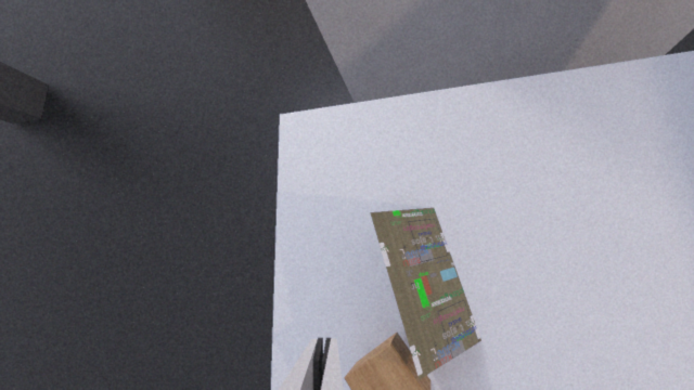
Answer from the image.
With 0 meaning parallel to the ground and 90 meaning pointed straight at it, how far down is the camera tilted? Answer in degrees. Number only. 70
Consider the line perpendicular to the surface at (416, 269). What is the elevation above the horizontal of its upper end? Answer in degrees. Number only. 38
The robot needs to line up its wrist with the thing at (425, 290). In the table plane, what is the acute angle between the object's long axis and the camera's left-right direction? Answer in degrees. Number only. 75
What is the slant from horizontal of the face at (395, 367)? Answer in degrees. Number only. 0
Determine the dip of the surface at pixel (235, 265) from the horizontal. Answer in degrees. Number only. 0
